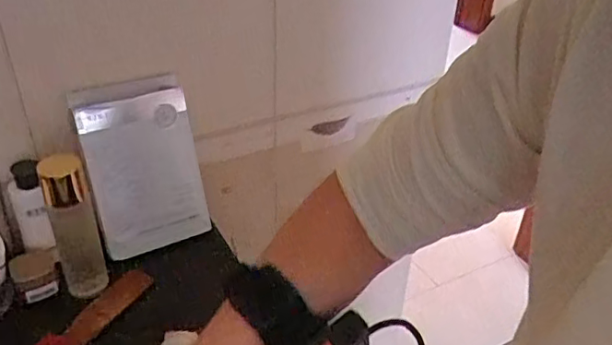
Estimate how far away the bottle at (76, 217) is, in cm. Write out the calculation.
Opposite edges: (56, 153), (92, 296)
Actual size ≈ 15.2 cm
Size in the image = √((92 − 56)² + (296 − 153)²) = 147 px
Focal length ≈ 570 px
Depth = focal length × actual size ÷ size in the image = 570 × 15.2 ÷ 147 = 58.9 cm
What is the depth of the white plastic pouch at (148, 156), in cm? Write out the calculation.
Opposite edges: (121, 83), (164, 246)
Actual size ≈ 20.1 cm
Size in the image = √((164 − 121)² + (246 − 83)²) = 169 px
Depth = focal length × actual size ÷ size in the image = 570 × 20.1 ÷ 169 = 67.8 cm
